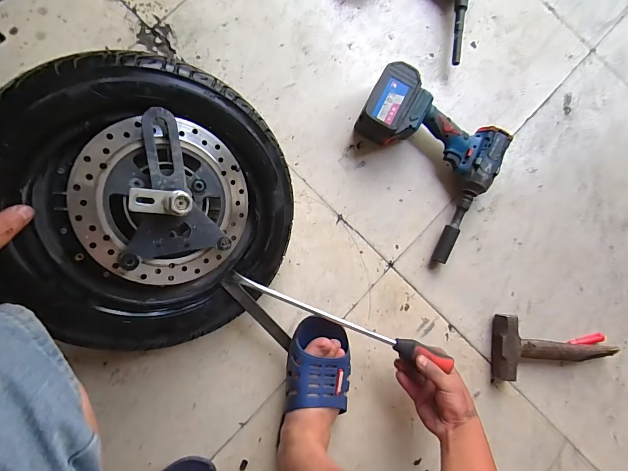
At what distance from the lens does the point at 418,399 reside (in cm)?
53.2

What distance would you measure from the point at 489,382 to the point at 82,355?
2.239 ft

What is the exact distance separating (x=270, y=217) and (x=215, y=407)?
1.087ft

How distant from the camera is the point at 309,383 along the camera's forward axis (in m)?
0.514

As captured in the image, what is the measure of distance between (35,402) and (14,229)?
16.7cm

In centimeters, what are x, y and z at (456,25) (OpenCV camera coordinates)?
(25.7, -37.9, 63.1)

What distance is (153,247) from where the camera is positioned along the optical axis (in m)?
0.396

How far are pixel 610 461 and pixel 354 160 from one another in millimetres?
704

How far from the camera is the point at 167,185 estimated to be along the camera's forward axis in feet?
1.301

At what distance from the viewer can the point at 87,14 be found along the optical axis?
0.601 m

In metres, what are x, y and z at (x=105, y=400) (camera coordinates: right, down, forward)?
(-0.334, 0.264, 0.560)

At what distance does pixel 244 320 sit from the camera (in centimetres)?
59.5

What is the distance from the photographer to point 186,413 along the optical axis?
0.571 metres

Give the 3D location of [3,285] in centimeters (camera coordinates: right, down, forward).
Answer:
(-33.1, 5.3, 37.2)

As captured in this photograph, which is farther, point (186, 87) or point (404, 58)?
point (404, 58)

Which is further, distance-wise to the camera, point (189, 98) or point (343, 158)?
point (343, 158)

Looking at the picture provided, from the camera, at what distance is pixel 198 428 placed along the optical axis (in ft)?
1.868

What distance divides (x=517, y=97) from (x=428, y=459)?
677 mm

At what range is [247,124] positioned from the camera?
0.452 metres

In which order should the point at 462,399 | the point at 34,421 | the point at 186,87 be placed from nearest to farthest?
1. the point at 34,421
2. the point at 186,87
3. the point at 462,399

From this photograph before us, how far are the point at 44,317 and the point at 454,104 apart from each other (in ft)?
2.329

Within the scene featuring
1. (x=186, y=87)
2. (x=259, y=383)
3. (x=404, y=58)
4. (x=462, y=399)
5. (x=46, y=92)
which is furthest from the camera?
(x=404, y=58)

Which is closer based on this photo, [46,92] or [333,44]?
[46,92]
